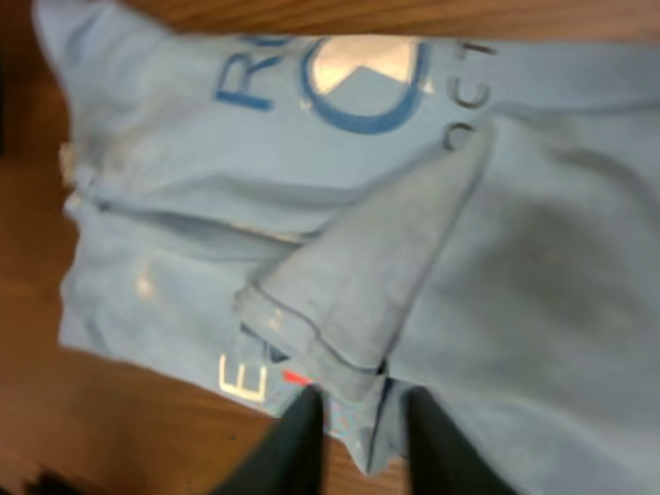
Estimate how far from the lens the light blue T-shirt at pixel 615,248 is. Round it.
The camera is separated from the light blue T-shirt at pixel 615,248 by 17 cm.
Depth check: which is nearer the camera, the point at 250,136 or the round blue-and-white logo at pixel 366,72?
Depth-wise, of the point at 250,136 and the round blue-and-white logo at pixel 366,72, the nearer is the round blue-and-white logo at pixel 366,72.
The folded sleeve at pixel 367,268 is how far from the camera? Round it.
In this image, the depth of the folded sleeve at pixel 367,268 is roughly 20 cm.
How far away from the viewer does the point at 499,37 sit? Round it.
The point at 499,37 has a depth from the camera of 17 cm.
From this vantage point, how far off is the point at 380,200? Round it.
The distance between the camera and the point at 380,200 comes out to 20 cm.
